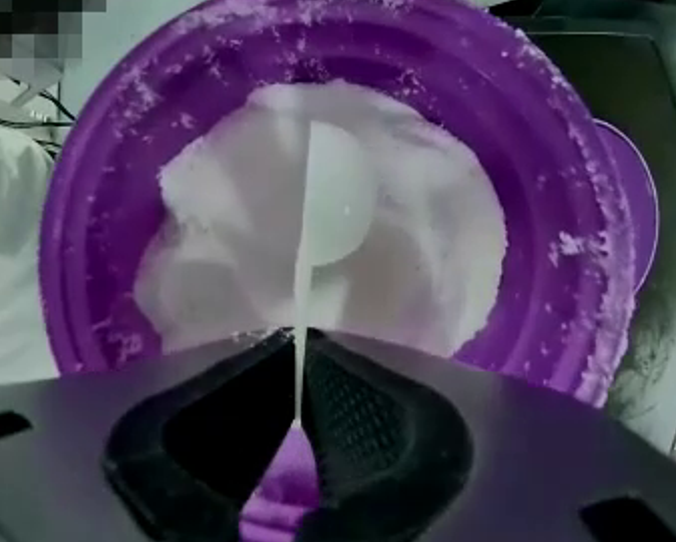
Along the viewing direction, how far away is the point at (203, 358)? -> 8.9 centimetres
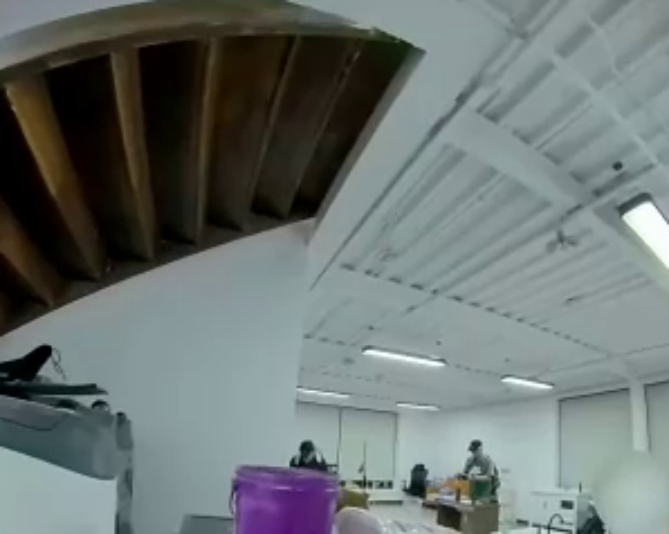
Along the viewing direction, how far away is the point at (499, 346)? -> 404.5 centimetres
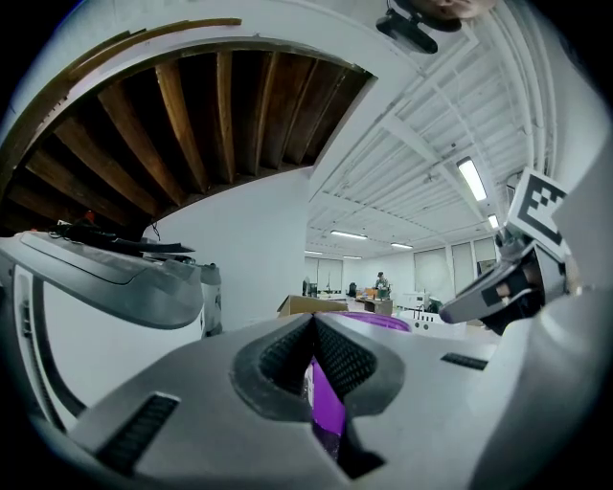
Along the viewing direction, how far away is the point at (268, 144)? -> 118.2 centimetres
